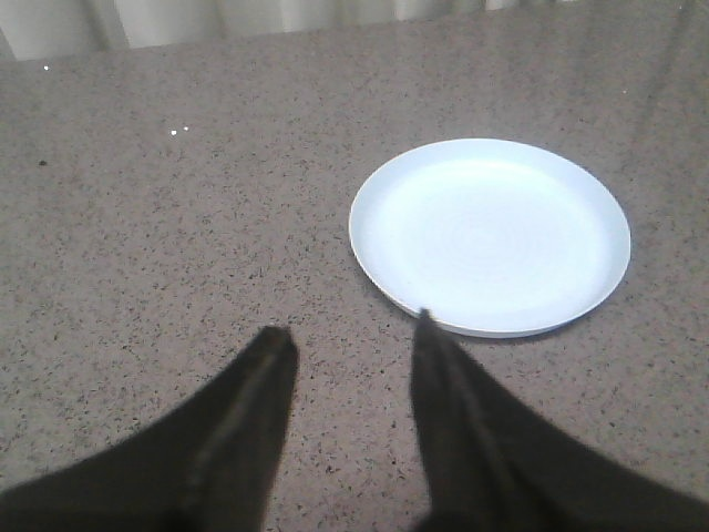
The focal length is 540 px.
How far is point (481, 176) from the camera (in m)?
0.429
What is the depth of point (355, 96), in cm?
52.1
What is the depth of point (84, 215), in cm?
42.7
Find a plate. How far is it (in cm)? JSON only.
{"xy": [491, 233], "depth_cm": 38.5}
